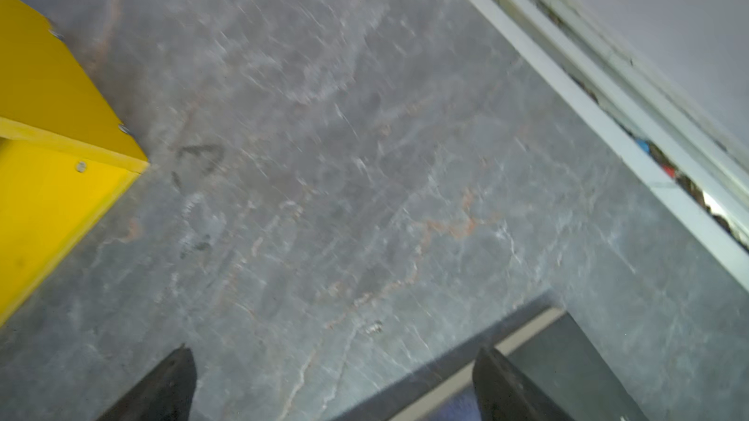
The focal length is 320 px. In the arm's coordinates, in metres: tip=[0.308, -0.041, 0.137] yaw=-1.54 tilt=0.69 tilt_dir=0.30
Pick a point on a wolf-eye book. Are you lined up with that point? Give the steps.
Wolf-eye book: pixel (570, 368)
Where the gripper would land if lowered vertically: (369, 303)
Error right in the image ≈ 0.110 m
Error up in the image ≈ -0.028 m
Image right, in the arm's axes = (cos(yaw), sin(yaw)) = (cos(-1.54), sin(-1.54)) = (0.031, -1.000)
Image up, in the arm's axes = (-sin(yaw), cos(yaw)) = (1.000, 0.031)
Move = error right · image right + error up · image up = 0.110 · (0.031, -1.000) + (-0.028) · (1.000, 0.031) = (-0.025, -0.111) m
Target = tip + move = (0.308, -0.041) + (-0.025, -0.111) = (0.283, -0.152) m
Distance to move = √((-0.025)² + (-0.111)²) = 0.114 m
Lined up (within 0.02 m)? 0.114 ≥ 0.02, so no
